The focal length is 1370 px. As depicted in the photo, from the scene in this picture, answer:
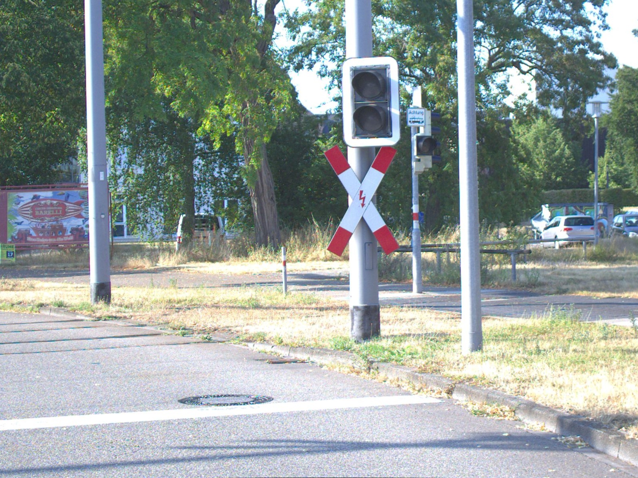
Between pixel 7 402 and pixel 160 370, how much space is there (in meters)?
2.71

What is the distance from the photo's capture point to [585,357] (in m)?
13.3

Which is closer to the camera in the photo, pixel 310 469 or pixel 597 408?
pixel 310 469

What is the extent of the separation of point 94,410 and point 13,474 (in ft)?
8.89

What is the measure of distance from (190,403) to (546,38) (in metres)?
33.6

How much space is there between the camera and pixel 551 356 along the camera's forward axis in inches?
530

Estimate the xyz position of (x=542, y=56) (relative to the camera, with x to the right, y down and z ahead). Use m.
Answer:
(7.59, -6.17, 46.38)

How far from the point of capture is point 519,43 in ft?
152

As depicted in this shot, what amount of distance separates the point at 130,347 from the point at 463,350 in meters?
4.43

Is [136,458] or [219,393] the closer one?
[136,458]

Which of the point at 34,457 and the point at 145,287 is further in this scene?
the point at 145,287

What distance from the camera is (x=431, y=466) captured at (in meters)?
8.25

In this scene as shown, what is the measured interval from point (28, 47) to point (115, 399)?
16216 mm

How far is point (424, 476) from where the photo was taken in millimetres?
8045

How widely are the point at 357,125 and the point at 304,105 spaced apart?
7.04 ft

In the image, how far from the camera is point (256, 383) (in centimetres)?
1267

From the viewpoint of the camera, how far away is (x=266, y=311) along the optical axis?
866 inches

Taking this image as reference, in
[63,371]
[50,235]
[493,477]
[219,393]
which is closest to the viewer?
[493,477]

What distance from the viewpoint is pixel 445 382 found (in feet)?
38.2

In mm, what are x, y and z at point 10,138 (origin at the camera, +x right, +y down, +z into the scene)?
(-6221, -2008, 27572)

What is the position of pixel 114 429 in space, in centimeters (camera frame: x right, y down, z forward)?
(-148, 137, 989)

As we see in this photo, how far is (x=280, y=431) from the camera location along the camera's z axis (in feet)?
31.9

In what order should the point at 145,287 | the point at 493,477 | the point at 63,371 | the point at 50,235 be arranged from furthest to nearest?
the point at 50,235, the point at 145,287, the point at 63,371, the point at 493,477
